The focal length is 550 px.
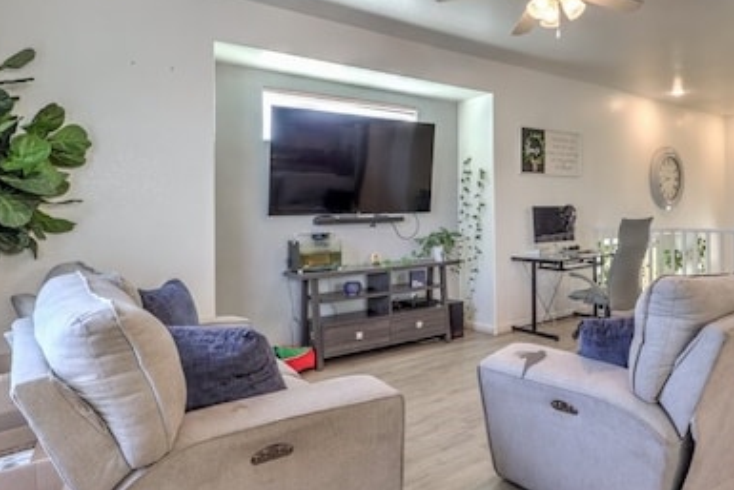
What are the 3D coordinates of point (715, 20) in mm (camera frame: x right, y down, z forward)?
(2466, -1597, 3481)

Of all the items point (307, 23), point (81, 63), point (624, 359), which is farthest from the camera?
point (307, 23)

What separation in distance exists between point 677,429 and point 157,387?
1.52 m

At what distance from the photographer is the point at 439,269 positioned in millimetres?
4845

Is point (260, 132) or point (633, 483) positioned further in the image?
point (260, 132)

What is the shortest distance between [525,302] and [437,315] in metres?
1.06

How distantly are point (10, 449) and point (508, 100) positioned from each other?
427 cm

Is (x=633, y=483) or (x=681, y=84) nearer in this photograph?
(x=633, y=483)

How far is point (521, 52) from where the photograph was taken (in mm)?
4535

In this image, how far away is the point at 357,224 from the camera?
471 cm

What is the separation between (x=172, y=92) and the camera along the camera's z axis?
340cm

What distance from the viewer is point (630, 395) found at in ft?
5.69

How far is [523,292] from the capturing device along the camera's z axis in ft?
17.0

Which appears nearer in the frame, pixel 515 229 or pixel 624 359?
pixel 624 359

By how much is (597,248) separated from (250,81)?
3903 mm

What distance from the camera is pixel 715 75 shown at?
4.95 metres

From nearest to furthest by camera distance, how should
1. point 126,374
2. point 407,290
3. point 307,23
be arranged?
point 126,374
point 307,23
point 407,290

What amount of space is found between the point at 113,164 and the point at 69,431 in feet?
6.91

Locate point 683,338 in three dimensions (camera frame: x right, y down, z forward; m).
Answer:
(0.98, 0.29, 1.56)

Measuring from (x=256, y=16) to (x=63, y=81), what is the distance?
116 cm

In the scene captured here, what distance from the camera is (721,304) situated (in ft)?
5.15

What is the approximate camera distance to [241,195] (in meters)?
4.24

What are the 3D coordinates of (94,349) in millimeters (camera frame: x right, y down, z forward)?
(-633, 248, 1455)
